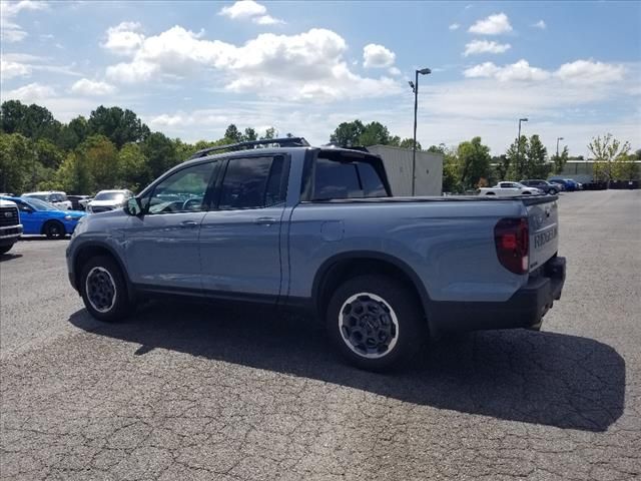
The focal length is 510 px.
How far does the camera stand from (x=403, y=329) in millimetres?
4117

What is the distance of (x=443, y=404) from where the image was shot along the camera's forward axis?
3756 mm

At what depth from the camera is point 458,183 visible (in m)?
64.9

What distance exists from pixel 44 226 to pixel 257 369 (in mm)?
15804

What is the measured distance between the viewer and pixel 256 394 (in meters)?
3.98

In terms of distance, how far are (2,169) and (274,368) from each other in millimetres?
51204

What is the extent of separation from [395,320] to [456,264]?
69 cm

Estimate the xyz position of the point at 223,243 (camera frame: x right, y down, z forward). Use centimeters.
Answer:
(-93, 2, 495)

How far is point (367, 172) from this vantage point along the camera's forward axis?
5.68 metres

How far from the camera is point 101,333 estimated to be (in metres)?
5.63

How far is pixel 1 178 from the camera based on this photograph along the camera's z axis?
1837 inches

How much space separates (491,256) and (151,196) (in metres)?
3.69

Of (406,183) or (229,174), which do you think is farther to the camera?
(406,183)

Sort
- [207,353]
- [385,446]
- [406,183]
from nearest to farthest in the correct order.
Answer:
[385,446] → [207,353] → [406,183]

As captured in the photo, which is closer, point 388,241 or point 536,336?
point 388,241

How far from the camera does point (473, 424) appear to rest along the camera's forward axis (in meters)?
3.45

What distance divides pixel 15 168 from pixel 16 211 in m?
40.4

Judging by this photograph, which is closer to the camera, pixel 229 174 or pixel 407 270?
pixel 407 270

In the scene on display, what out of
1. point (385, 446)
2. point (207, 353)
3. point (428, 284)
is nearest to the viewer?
point (385, 446)

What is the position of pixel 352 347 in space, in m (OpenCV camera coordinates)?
(0.27, 0.91, 4.36)

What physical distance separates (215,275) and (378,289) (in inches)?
68.4

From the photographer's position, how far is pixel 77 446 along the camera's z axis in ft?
10.8

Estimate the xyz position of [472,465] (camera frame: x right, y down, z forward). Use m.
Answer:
(0.87, 1.29, 2.96)
